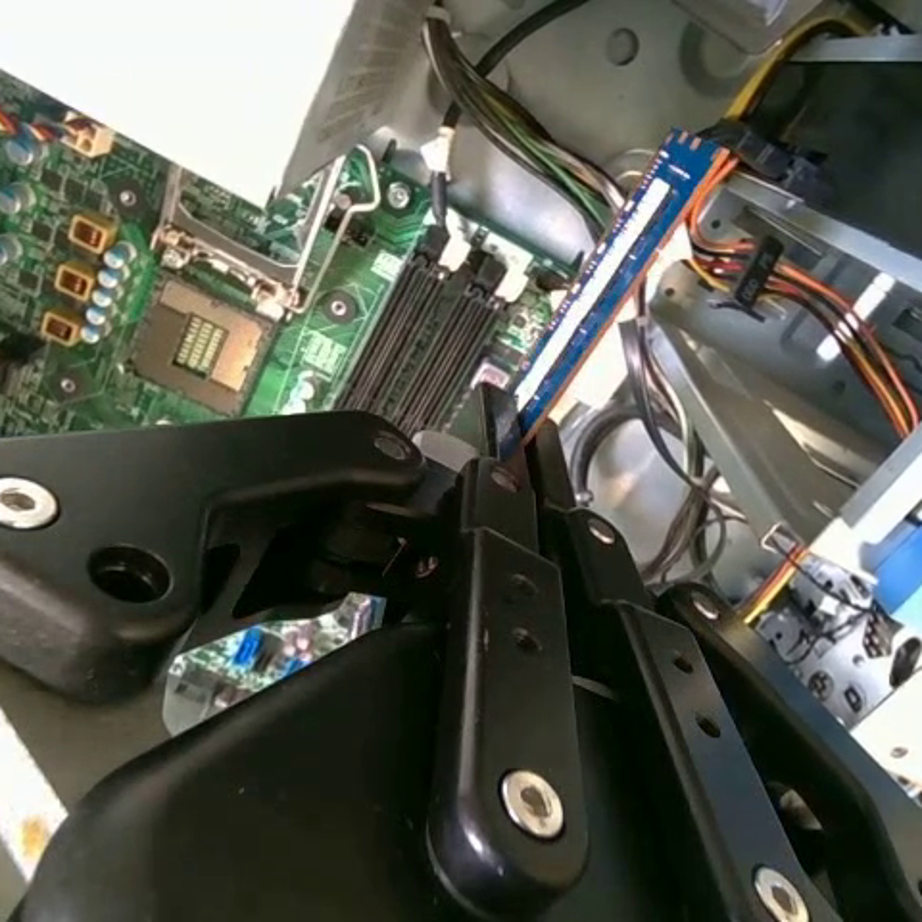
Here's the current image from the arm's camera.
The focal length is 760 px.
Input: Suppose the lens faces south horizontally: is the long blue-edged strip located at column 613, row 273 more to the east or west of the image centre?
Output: West.
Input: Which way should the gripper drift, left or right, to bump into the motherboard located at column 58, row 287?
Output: Left.
